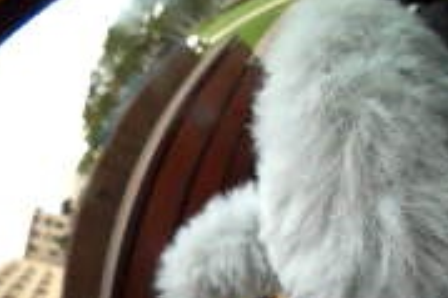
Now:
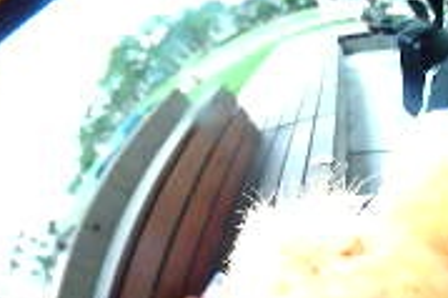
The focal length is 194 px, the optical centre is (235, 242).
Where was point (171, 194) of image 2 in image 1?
[181, 156]
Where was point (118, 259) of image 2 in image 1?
[127, 230]
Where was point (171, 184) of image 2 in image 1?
[180, 145]
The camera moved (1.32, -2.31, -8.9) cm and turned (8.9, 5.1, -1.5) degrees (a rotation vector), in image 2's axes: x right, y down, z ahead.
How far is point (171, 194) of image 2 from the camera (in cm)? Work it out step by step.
Match in image 1: (181, 156)
Lens distortion: too large to triangulate
Estimated depth ≈ 90.7 cm
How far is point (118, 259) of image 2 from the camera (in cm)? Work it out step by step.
Match in image 1: (127, 230)
Lens distortion: too large to triangulate
Estimated depth ≈ 75.0 cm
